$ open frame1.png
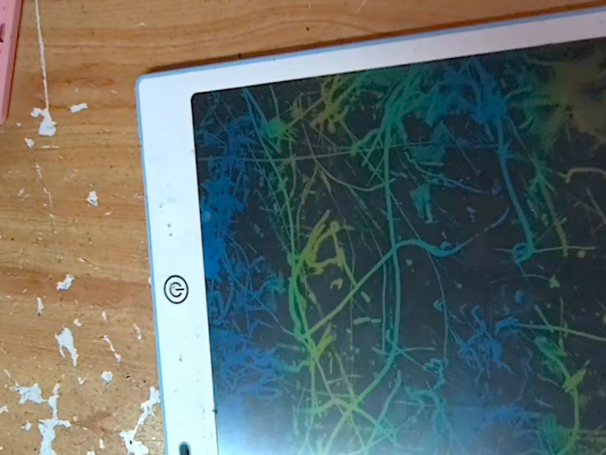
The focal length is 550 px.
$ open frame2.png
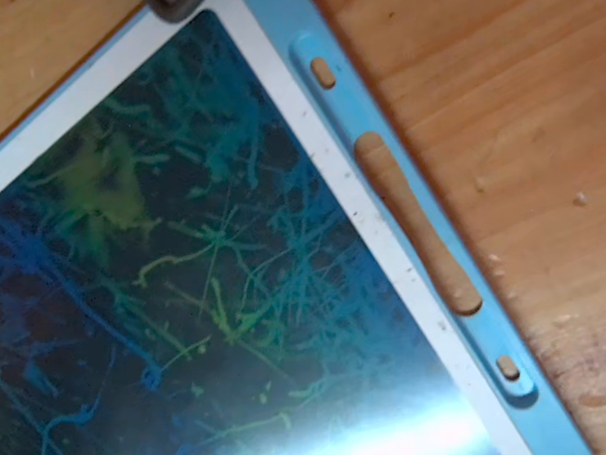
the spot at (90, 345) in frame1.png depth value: 29.4 cm
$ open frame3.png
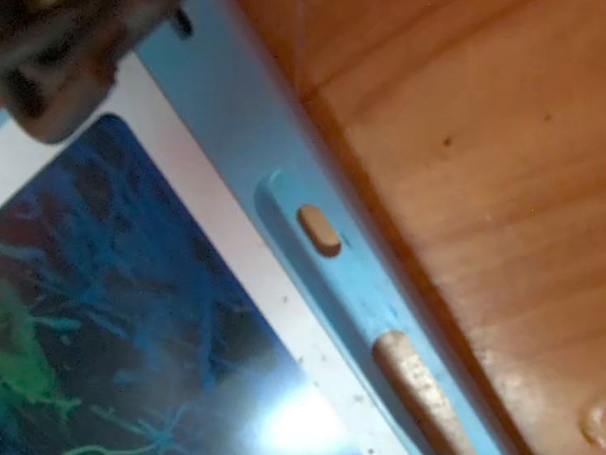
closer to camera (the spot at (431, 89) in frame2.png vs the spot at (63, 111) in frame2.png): the spot at (431, 89) in frame2.png
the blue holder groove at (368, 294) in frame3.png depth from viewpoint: 9.0 cm
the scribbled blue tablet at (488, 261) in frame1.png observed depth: 22.2 cm
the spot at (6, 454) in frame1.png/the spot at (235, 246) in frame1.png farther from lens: the spot at (6, 454) in frame1.png
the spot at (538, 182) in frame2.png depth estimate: 15.1 cm
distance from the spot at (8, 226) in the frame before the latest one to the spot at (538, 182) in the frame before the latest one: 17.3 cm
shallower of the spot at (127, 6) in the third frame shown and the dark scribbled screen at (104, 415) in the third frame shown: the spot at (127, 6) in the third frame shown
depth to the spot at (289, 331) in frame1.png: 25.3 cm
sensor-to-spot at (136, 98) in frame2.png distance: 17.4 cm
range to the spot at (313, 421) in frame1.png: 25.1 cm
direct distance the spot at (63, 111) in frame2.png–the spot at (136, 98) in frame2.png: 2.6 cm
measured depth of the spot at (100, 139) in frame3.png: 9.5 cm
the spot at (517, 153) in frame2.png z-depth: 15.1 cm
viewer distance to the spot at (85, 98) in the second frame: 17.8 cm
